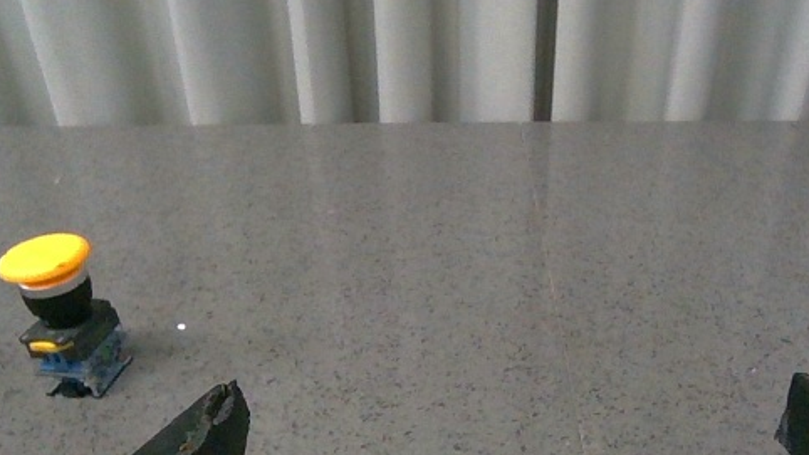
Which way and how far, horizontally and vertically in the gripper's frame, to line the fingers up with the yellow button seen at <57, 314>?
18.8 centimetres to the left, then 11.1 centimetres down
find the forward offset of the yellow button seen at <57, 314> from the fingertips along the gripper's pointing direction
17.6 centimetres
